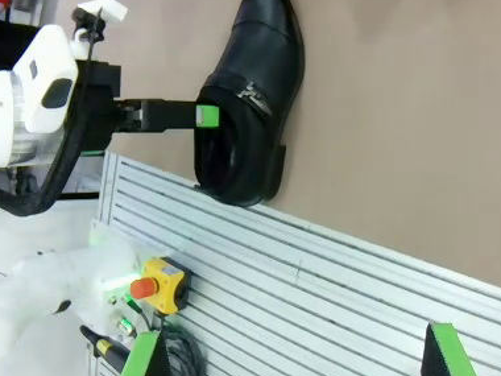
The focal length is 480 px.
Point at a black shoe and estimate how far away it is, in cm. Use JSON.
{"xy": [255, 81], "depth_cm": 50.4}
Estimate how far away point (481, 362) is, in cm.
57.2
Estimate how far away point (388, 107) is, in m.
0.490
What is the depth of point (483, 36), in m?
0.428
